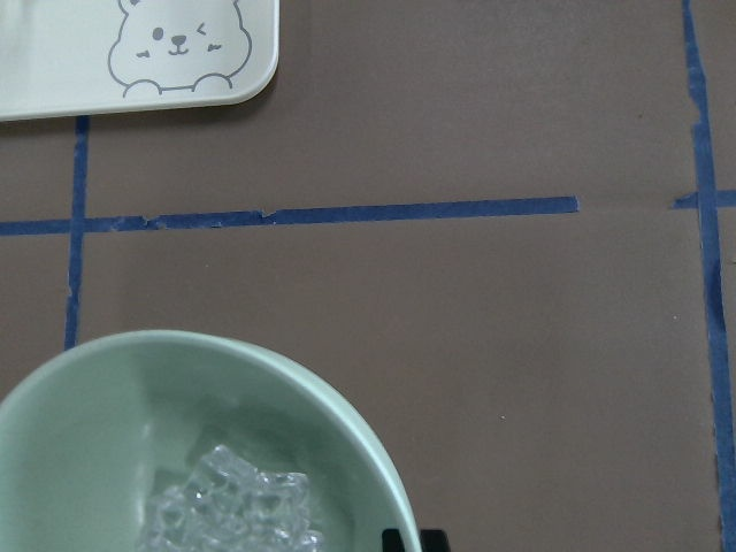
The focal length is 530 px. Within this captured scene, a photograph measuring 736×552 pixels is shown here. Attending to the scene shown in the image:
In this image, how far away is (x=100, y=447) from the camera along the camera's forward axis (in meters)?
0.189

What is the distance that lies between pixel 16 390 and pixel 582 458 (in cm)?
27.8

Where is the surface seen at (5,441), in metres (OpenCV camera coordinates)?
(-0.122, 0.056, 0.178)

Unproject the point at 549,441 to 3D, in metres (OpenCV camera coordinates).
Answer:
(0.104, 0.096, 0.306)

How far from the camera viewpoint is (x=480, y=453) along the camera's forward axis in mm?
311

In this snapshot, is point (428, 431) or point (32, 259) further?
point (32, 259)

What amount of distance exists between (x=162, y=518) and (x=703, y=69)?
36.9 centimetres

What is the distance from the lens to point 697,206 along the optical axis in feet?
1.016

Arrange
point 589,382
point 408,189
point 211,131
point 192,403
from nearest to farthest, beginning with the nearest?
point 192,403
point 589,382
point 408,189
point 211,131

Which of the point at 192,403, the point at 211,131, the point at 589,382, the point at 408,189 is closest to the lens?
the point at 192,403

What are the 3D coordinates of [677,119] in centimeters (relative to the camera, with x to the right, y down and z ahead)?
(18.4, -9.3, 31.7)

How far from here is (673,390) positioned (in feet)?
0.985

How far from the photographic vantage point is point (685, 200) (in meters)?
0.311

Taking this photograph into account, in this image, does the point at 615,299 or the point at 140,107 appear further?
the point at 140,107

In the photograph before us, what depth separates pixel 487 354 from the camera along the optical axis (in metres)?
0.317

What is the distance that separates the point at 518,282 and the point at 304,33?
0.708ft

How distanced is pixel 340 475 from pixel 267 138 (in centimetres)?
23.3

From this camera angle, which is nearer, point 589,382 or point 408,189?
point 589,382

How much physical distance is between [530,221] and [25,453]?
273 mm

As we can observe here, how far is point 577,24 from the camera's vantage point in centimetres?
33.2

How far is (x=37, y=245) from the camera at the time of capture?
36.5cm

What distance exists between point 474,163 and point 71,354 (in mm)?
243

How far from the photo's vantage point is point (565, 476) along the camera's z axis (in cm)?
30.3
